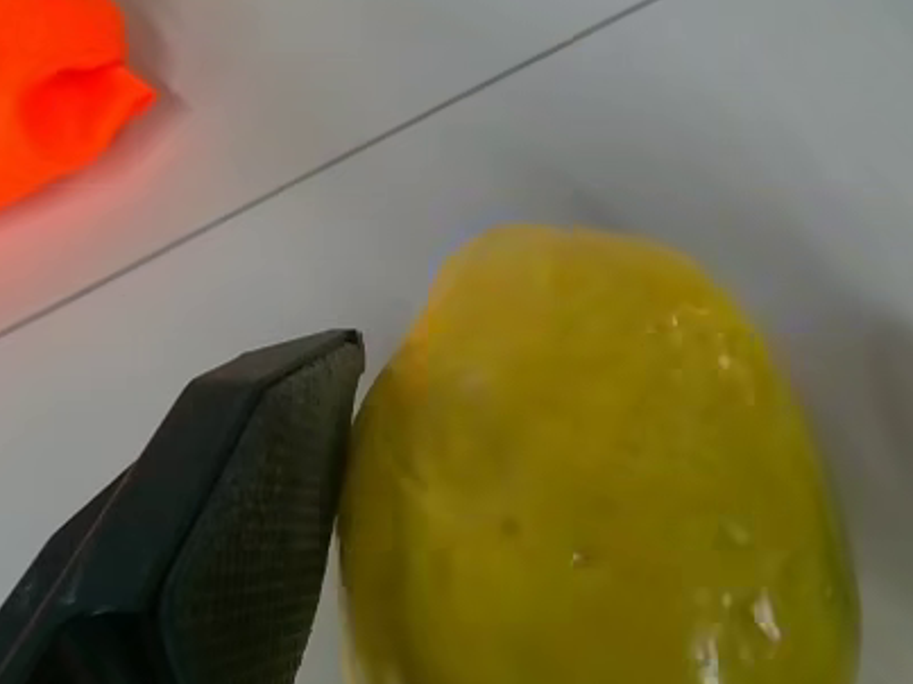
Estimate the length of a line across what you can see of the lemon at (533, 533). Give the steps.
True size: about 4.6 cm
Edge pixels: (340, 533), (841, 533)
Size in the image = 841 - 340 = 501 px
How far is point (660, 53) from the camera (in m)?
0.170
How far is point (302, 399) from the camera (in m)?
0.079
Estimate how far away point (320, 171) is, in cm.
16.4
